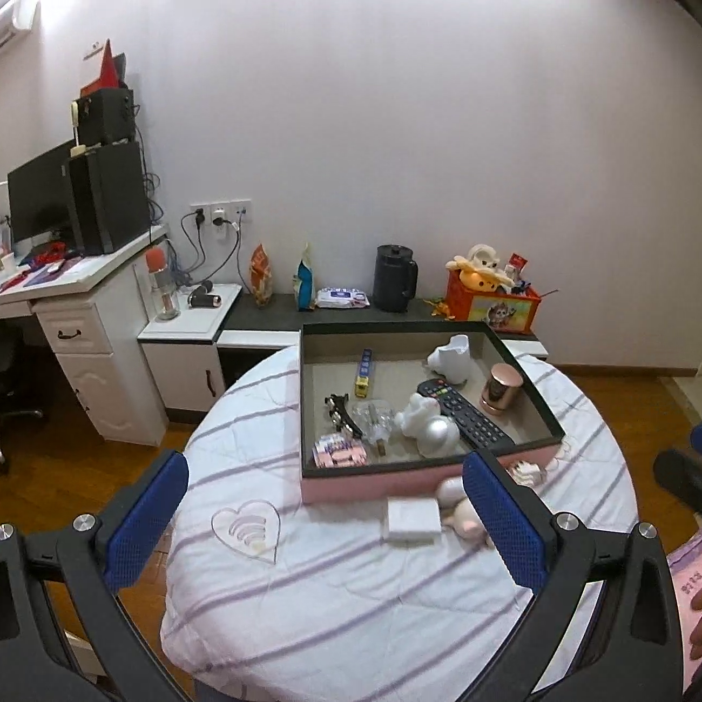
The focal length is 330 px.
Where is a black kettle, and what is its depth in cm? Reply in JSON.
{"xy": [395, 278], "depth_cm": 111.9}
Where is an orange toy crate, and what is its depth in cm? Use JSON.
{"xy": [492, 305], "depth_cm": 105.2}
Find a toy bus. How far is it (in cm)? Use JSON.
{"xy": [363, 370], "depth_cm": 41.8}
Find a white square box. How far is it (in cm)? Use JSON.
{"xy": [412, 520], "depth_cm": 26.0}
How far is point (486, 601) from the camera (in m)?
0.20
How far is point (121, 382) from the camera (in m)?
0.96
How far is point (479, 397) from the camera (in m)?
0.41
